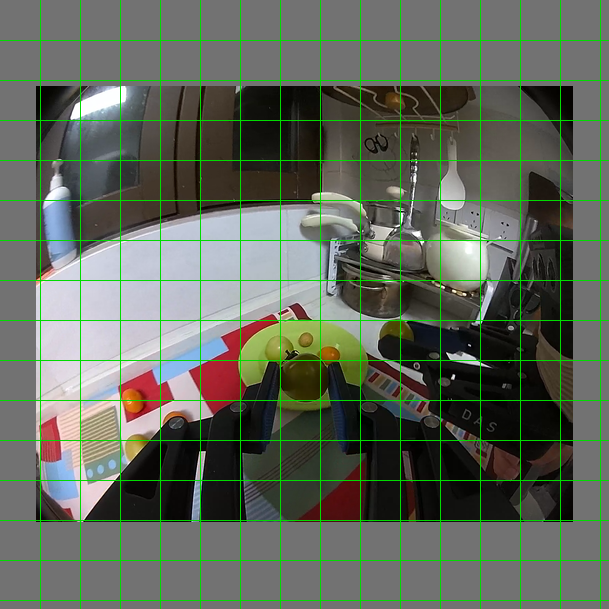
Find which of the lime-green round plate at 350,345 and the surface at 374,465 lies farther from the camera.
lime-green round plate at 350,345

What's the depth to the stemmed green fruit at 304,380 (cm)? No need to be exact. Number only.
10

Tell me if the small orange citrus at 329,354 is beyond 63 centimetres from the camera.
No.

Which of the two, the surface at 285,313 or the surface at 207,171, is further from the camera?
surface at 285,313

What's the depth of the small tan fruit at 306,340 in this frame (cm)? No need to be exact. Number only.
39

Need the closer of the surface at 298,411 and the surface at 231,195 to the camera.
surface at 298,411

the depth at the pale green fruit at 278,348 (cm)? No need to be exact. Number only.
34

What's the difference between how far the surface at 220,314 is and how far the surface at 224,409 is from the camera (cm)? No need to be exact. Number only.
33

